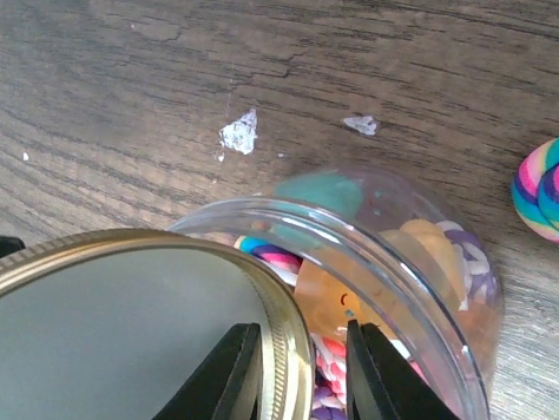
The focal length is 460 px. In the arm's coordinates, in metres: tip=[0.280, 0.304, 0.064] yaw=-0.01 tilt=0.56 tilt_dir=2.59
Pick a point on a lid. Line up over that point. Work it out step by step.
Lid: pixel (51, 368)
Where the gripper would land: (332, 323)
Error right in the picture ≈ -0.025 m
Error up in the picture ≈ 0.010 m, ignoring height (the point only appears below the landing spot because of the viewpoint)
Picture right, in the arm's axes = (cos(yaw), sin(yaw)) = (cos(-0.01), sin(-0.01)) = (1.000, -0.010)
Picture up, in the arm's axes = (-sin(yaw), cos(yaw)) = (0.010, 1.000)
Move = error right × picture right + error up × picture up = -0.025 × (1.000, -0.010) + 0.010 × (0.010, 1.000) = (-0.025, 0.010) m
New position = tip + move = (0.280, 0.304) + (-0.025, 0.010) = (0.255, 0.314) m
Distance to move = √((-0.025)² + 0.010²) = 0.027 m
Lined up before the move (within 0.02 m)? 0.027 ≥ 0.02, so no
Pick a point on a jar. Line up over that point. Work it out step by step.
Jar: pixel (367, 244)
Where the gripper would land: (332, 323)
Error right in the picture ≈ 0.010 m
Error up in the picture ≈ 0.022 m
Picture right, in the arm's axes = (cos(yaw), sin(yaw)) = (cos(-0.01), sin(-0.01)) = (1.000, -0.010)
Picture up, in the arm's axes = (-sin(yaw), cos(yaw)) = (0.010, 1.000)
Move = error right × picture right + error up × picture up = 0.010 × (1.000, -0.010) + 0.022 × (0.010, 1.000) = (0.010, 0.022) m
New position = tip + move = (0.280, 0.304) + (0.010, 0.022) = (0.290, 0.326) m
Distance to move = √(0.010² + 0.022²) = 0.024 m
Lined up before the move (within 0.02 m)? 0.024 ≥ 0.02, so no
